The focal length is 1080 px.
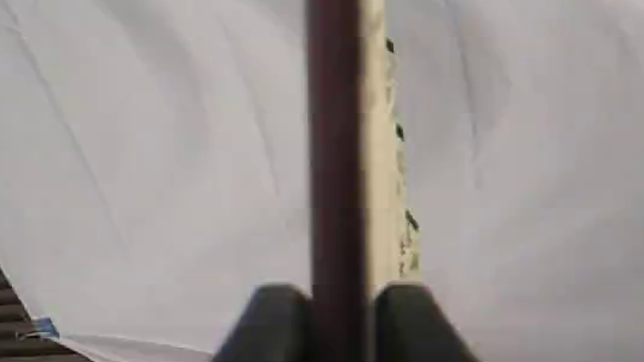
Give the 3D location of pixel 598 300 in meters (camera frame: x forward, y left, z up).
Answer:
(1.648, -0.420, -0.181)

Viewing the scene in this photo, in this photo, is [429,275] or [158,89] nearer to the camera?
[158,89]

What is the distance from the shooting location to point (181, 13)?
4.209 feet

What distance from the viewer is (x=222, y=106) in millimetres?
1398

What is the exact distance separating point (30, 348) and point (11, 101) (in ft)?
8.864

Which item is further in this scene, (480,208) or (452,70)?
(480,208)

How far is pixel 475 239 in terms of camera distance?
1.582m

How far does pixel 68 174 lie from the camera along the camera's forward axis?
5.086ft

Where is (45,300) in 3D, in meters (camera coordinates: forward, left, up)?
(1.822, 0.460, -0.198)

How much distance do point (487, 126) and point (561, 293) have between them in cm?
36.9

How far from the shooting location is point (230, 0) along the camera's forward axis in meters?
1.257

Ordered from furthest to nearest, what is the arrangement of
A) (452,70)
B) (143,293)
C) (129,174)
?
(143,293) → (129,174) → (452,70)

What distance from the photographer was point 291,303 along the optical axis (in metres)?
0.109

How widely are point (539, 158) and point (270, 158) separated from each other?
363 mm

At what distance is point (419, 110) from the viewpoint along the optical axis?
1.398 meters

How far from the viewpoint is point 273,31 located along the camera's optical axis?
1.286m

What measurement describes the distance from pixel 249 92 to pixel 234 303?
47.9cm
